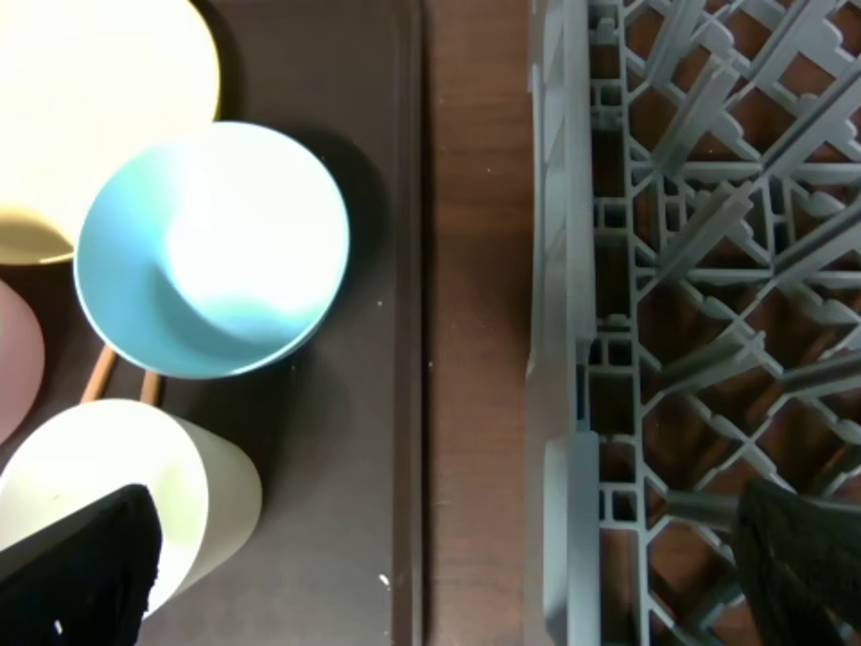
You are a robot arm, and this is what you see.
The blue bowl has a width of 117 mm.
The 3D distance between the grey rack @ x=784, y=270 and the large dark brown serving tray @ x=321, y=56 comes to 264 mm.
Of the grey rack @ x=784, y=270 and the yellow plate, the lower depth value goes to the grey rack.
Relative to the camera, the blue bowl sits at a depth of 290 mm.
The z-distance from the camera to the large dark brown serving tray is 329 mm.
